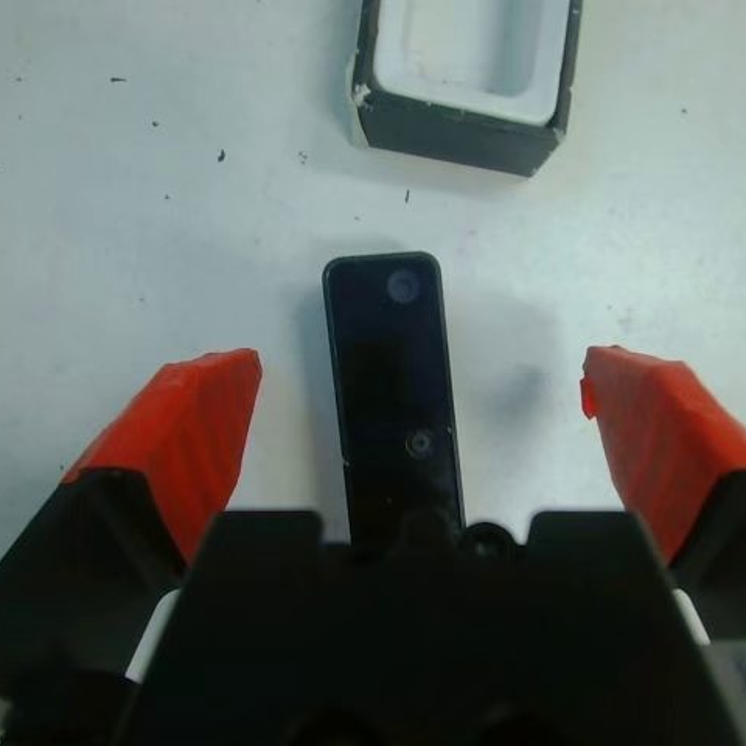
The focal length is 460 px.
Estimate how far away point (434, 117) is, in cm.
10.0
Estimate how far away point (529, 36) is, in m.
0.102
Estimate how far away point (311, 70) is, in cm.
11.6
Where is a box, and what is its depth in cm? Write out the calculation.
Location: (451, 131)
Opposite edges: (348, 62), (570, 91)
Apparent size = sqrt((570 - 348)**2 + (91 - 62)**2) = 224 px
Physical size ~ 4.8 cm
Depth = focal length * physical size / apparent size = 460 * 4.8 / 224 = 9.9 cm
